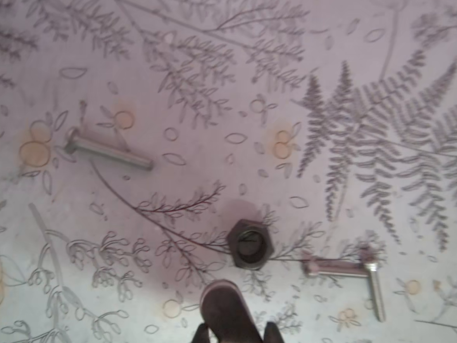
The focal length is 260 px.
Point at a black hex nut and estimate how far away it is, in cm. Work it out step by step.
Position in the image: (249, 239)
Endpoints: (242, 219), (257, 268)
Size in the image = √((257 - 242)² + (268 - 219)²) = 51 px
Real size ≈ 2.3 cm
Depth = focal length × real size / size in the image = 260 × 2.3 / 51 = 11.7 cm
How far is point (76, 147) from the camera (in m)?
0.123
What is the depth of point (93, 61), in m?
0.122
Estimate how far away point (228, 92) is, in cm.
13.1
